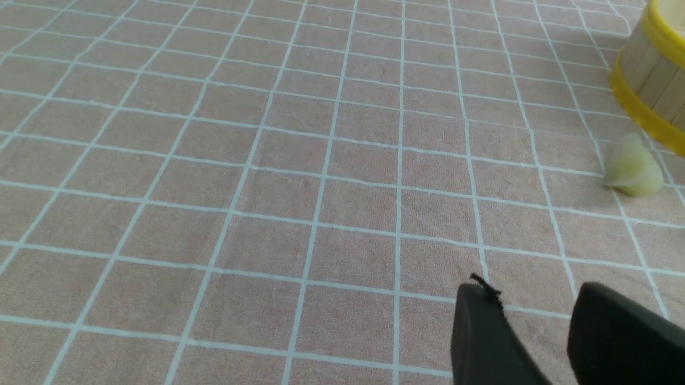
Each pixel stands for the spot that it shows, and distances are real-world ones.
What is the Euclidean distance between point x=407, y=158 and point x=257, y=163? 10.2 cm
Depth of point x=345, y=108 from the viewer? 36.7 cm
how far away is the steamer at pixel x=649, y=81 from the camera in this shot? 38.0 cm
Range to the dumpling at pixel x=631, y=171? 34.2 cm
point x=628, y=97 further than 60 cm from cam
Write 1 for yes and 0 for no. 0
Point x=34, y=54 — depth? 36.2 cm
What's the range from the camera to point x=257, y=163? 30.9 cm
